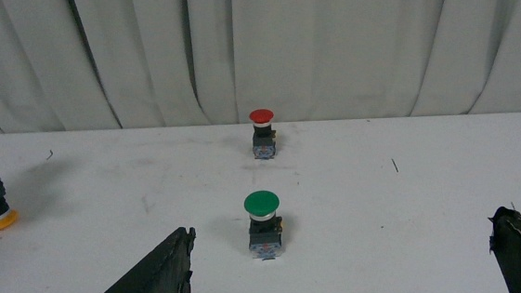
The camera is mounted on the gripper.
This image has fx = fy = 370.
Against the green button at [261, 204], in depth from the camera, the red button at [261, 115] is farther.
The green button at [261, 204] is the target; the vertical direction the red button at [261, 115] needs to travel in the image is down.
